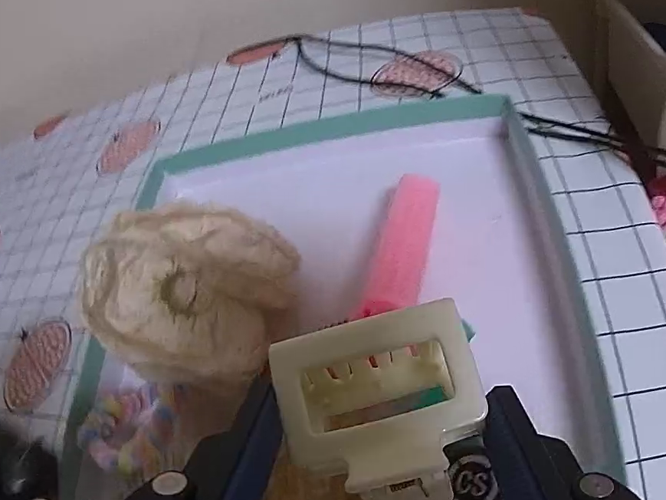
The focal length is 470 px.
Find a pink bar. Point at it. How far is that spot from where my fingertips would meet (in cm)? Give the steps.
Where the fingertips would meet: at (381, 400), depth ≈ 12.9 cm
Pink bar: at (408, 244), depth ≈ 20.6 cm
Forward = object depth − fingertip depth = 20.6 − 12.9 = 7.7 cm
Right of the fingertips ≈ 1.2 cm
Down from the fingertips ≈ -4.8 cm
Total distance = √(forward² + right² + down²) = √(7.7² + 1.2² + (-4.8)²) = 9.2 cm
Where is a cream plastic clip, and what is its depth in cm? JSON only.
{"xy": [381, 405], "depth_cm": 11.3}
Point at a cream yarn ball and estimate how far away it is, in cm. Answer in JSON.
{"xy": [189, 294], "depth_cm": 17.1}
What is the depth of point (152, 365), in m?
0.16
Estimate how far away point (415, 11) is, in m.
0.44
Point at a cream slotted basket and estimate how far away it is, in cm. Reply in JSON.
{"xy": [326, 360], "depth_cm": 10.9}
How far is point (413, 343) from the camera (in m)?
0.11
